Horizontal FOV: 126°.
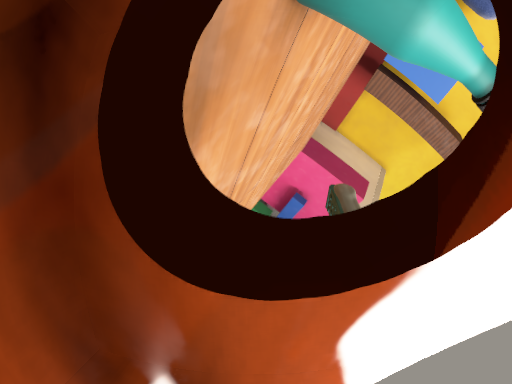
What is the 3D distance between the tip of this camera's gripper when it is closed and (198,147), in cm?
6.2

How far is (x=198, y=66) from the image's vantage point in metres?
0.094

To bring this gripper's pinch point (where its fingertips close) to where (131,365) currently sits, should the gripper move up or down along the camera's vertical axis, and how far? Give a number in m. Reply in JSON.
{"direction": "down", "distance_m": 0.016}

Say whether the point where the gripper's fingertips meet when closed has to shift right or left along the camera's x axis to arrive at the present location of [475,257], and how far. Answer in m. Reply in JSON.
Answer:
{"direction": "right", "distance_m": 0.015}

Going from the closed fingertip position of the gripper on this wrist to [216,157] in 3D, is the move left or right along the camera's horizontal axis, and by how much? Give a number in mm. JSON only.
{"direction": "left", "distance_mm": 36}

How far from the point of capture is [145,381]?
0.058ft

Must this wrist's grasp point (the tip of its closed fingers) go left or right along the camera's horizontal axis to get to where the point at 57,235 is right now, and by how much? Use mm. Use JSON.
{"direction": "left", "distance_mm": 21}

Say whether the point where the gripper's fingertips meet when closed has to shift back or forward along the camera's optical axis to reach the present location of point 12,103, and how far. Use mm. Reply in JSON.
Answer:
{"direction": "back", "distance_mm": 106}

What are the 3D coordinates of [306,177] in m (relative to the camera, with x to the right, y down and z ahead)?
(0.271, -0.078, 1.226)

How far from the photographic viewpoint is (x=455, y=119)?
1127 mm

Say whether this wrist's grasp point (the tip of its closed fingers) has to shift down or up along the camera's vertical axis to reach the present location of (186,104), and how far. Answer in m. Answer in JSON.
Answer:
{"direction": "up", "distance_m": 0.046}

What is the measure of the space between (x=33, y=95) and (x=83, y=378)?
0.031 metres

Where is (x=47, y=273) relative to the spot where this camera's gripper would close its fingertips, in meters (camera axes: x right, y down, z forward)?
(-0.023, 0.006, -0.104)

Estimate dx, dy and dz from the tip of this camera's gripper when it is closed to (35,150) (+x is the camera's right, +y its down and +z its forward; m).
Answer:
(-0.023, -0.006, -0.105)

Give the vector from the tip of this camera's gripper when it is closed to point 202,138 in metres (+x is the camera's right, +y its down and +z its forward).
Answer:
(-0.038, -0.038, 0.029)

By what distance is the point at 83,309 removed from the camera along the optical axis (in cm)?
1.7

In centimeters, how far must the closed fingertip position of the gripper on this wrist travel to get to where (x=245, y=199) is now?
39.5

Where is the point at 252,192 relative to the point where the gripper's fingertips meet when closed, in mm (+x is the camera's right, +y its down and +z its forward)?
(-10, -1, 417)
